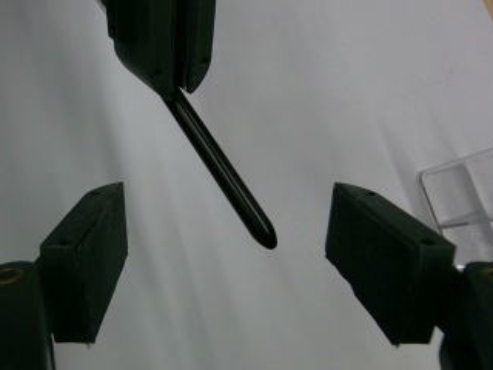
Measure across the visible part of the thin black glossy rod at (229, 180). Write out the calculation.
Physical size: about 6.0 cm
Edges: (172, 95), (273, 246)
Apparent size = sqrt((273 - 172)^2 + (246 - 95)^2) = 182 px
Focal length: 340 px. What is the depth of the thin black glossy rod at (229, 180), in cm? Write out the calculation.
Depth = focal length * physical size / apparent size = 340 * 6.0 / 182 = 11.2 cm
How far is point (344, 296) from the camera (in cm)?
20.5
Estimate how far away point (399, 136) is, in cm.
25.8
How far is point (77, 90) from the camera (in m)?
0.189
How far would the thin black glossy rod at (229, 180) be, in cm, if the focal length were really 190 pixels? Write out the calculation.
Depth = focal length * physical size / apparent size = 190 * 6.0 / 182 = 6.3 cm
